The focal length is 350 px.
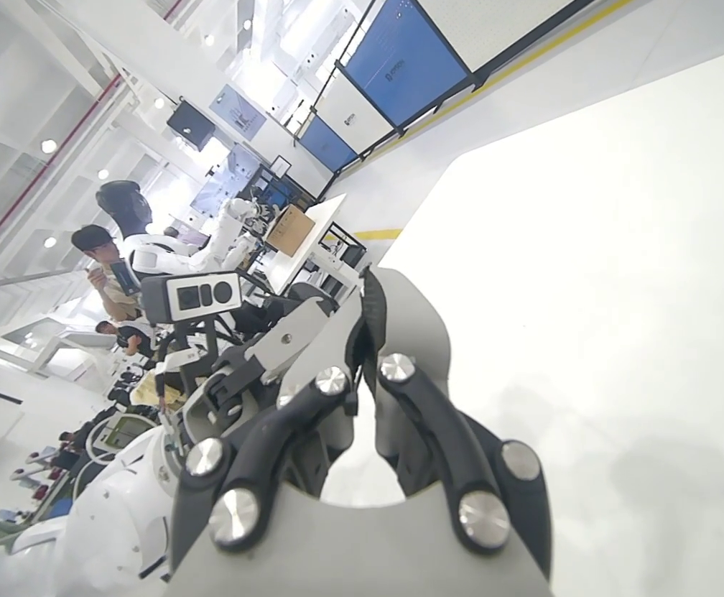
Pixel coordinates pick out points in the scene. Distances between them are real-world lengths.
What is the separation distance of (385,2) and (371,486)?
3307 mm

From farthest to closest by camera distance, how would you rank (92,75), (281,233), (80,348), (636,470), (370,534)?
1. (80,348)
2. (92,75)
3. (281,233)
4. (636,470)
5. (370,534)

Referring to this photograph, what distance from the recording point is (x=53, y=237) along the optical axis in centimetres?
439.1

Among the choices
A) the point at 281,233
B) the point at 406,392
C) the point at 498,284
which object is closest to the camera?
the point at 406,392

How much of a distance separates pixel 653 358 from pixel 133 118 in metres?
5.550

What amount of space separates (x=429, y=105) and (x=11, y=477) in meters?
6.061

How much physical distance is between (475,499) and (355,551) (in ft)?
0.079

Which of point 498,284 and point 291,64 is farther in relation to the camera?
point 291,64

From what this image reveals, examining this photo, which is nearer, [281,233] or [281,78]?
[281,233]

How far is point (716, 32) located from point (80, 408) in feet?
20.725

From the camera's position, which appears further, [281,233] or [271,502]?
[281,233]

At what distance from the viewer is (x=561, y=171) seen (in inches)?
14.90

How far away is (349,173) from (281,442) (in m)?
4.742

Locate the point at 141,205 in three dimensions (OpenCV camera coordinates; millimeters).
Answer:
(-1027, -442, 1533)

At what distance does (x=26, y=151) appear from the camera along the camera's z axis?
3587 millimetres

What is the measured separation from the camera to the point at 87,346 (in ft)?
14.479

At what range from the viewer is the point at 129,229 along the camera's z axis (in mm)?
1500

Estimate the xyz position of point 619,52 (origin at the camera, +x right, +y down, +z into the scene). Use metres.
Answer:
(1.214, -1.154, 1.465)

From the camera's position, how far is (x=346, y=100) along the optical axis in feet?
11.913

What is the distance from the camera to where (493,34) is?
2245mm

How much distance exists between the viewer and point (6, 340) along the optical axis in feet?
13.673

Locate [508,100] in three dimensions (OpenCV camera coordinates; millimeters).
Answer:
(958, -1273, 2041)

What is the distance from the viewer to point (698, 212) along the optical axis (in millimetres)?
231
